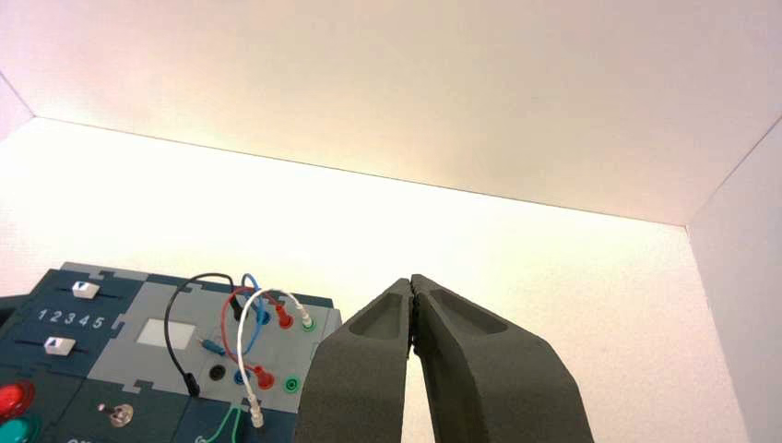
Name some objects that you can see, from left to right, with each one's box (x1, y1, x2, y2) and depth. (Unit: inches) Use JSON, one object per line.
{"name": "gray electronic task board", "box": [0, 263, 342, 443], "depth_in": 14.4}
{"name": "black cable", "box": [164, 272, 241, 397], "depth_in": 12.6}
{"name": "white cable", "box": [236, 289, 272, 428], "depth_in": 11.8}

